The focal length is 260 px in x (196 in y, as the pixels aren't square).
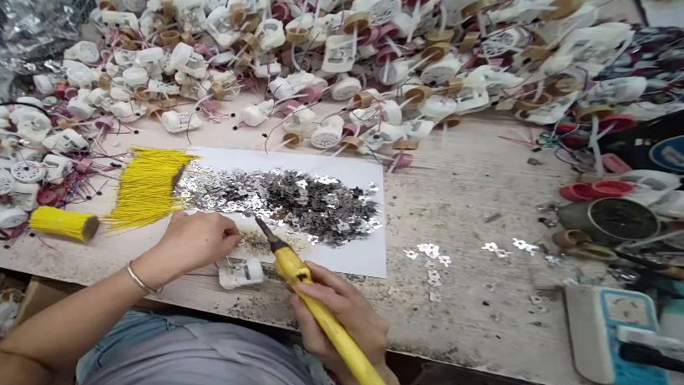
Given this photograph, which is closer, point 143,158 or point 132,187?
point 132,187

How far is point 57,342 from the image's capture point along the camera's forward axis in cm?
13.5

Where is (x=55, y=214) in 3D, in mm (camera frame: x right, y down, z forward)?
(-332, 34, 209)

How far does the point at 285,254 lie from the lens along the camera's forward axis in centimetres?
26.0

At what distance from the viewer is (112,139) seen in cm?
31.3

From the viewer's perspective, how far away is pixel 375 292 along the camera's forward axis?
0.367 metres

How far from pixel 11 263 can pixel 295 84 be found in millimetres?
534

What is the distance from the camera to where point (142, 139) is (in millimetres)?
334

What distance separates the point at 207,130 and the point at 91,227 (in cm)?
26.3

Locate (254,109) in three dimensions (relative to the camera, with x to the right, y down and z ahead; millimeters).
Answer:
(-114, -162, 381)

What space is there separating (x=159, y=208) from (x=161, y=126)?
0.185 m

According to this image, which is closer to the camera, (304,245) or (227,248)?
(227,248)

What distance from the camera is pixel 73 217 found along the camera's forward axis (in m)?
0.216

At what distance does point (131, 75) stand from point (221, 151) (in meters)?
0.211

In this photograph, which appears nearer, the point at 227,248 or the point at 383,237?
the point at 227,248

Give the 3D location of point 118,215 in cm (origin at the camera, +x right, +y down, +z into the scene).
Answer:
(-28.3, 4.1, 27.4)

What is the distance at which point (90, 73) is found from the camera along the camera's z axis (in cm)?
30.0

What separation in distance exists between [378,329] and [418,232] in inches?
8.06

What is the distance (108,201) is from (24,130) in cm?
17.3

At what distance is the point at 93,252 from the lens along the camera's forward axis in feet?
0.802

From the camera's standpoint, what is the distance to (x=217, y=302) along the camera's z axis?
0.287m
